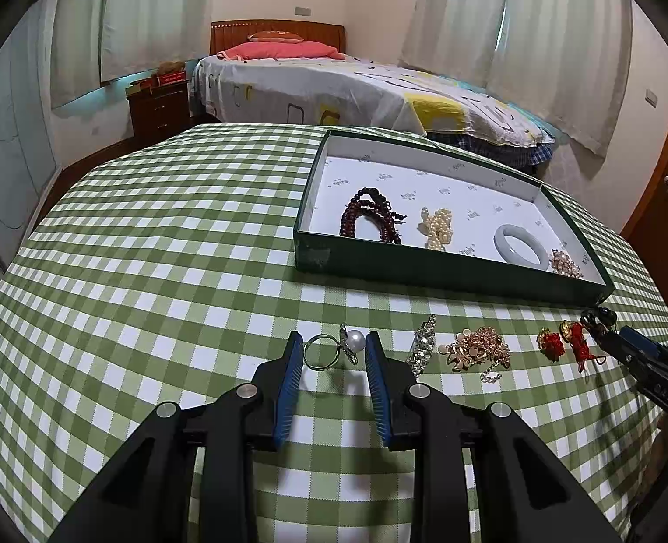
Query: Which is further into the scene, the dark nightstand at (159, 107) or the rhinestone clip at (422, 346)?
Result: dark nightstand
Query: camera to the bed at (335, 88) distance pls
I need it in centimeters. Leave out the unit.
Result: 57.7
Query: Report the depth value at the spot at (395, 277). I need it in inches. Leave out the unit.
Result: 7.2
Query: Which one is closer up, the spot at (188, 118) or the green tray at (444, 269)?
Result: green tray at (444, 269)
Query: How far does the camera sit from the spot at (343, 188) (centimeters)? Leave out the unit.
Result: 26.7
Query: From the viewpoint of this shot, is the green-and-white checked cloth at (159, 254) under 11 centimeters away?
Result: no
